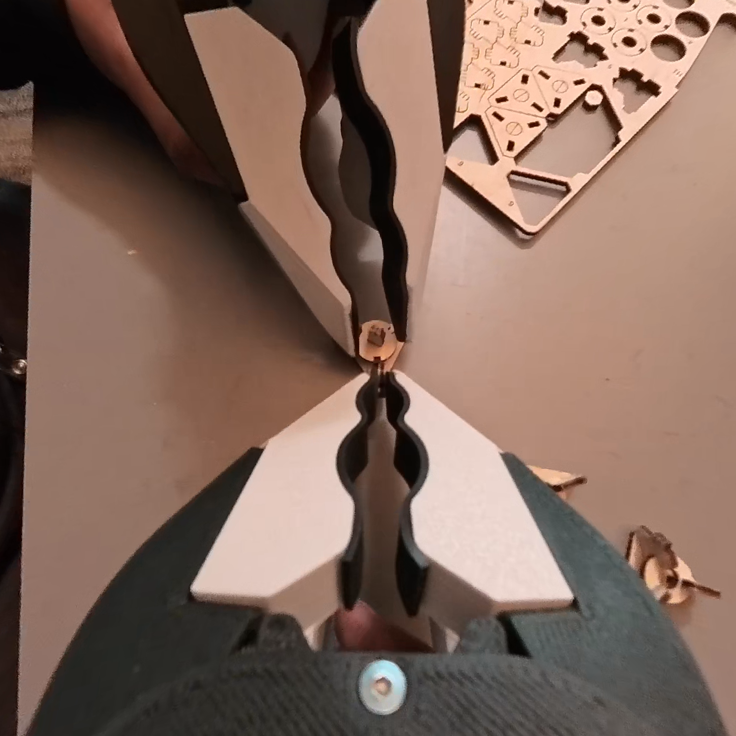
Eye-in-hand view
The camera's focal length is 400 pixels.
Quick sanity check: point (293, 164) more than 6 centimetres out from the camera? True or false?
True

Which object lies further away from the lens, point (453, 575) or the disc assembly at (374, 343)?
The disc assembly at (374, 343)

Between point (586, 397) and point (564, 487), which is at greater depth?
Point (586, 397)

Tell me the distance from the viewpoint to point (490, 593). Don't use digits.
Six centimetres

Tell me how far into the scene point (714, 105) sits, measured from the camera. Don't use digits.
Twenty-one centimetres

